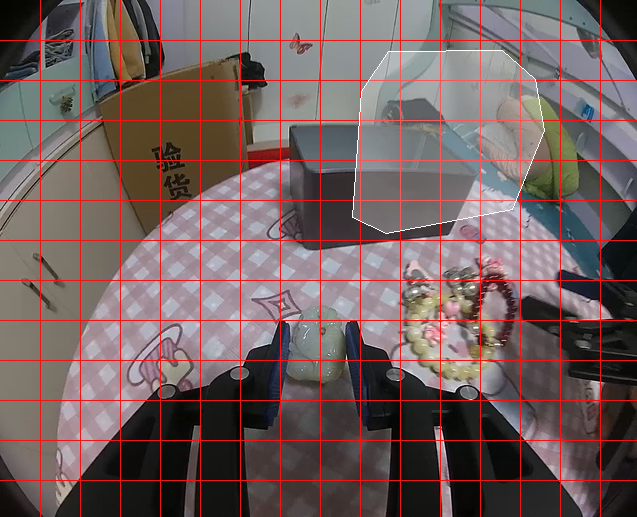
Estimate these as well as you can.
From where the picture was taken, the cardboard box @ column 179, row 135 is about 23.1 inches away.
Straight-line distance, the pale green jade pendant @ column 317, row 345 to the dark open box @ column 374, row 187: 4.2 inches.
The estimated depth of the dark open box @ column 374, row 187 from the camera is 6.1 inches.
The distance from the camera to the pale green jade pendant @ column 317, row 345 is 4.8 inches.
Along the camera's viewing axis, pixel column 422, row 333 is 5.9 inches out.
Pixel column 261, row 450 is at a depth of 4.0 inches.
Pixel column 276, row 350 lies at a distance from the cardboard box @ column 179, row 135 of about 30.6 inches.
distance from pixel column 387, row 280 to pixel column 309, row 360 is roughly 3.5 inches
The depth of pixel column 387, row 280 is 7.0 inches.
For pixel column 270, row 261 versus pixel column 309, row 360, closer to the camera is pixel column 309, row 360.
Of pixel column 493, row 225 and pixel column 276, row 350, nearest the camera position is pixel column 276, row 350.
